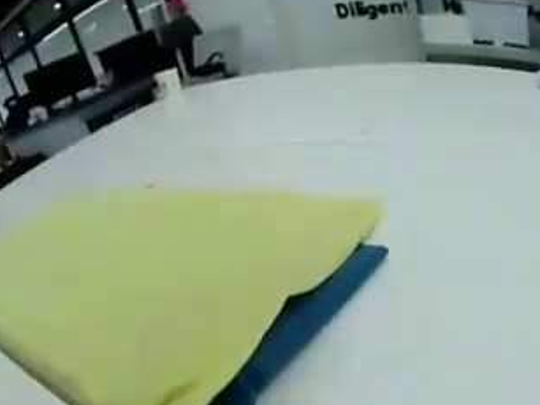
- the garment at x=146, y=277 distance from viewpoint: 21.8 cm.
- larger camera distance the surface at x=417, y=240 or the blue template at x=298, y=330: The surface at x=417, y=240.
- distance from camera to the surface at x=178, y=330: 16.7 cm.
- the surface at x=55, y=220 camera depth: 35.2 cm.
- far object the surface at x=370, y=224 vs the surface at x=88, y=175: The surface at x=88, y=175.
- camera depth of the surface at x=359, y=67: 88.6 cm.
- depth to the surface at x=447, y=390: 12.8 cm.
